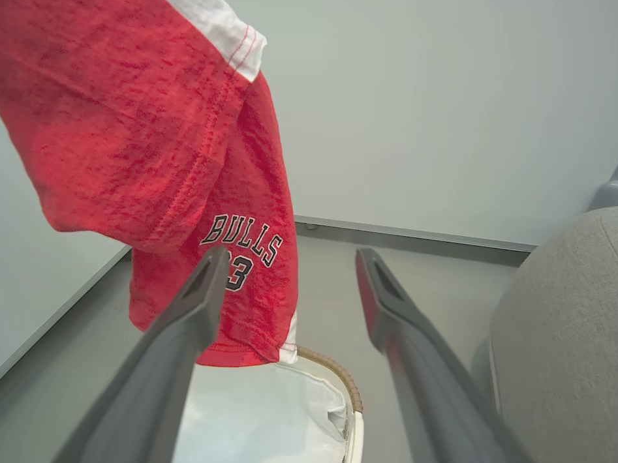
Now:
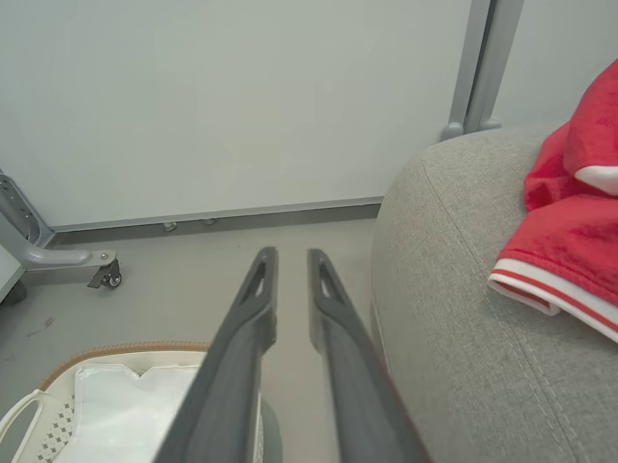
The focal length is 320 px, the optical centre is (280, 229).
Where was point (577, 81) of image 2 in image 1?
out of view
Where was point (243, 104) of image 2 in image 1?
[384, 121]
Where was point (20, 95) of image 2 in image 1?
hidden
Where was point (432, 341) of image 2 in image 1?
[600, 430]
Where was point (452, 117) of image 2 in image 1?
[616, 175]
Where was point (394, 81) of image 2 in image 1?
[559, 124]
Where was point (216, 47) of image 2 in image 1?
[374, 62]
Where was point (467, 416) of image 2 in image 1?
out of view
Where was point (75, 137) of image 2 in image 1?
hidden
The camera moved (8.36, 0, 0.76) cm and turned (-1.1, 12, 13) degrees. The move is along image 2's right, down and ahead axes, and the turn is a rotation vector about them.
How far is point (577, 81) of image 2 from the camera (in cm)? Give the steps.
Same point in image 1: out of view, so can't triangulate
Estimated depth ≈ 55.3 cm
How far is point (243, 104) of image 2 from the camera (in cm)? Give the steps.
Same point in image 1: (384, 121)
Lens distortion: small
With the camera's turn undone = (384, 121) rotated by (1.1, -12, -13) degrees = (288, 106)
Shift in x = 288 - 243 = 45 px
Pixels from centre = 288 - 280 = 8 px
Depth = (focal length · move right - pixels from centre · move ahead) / shift = (320 · 8.36 - 8 · 0.76) / 45 = (2675.2 - 6.08) / 45 = 2669.12 / 45 = 59.3 cm
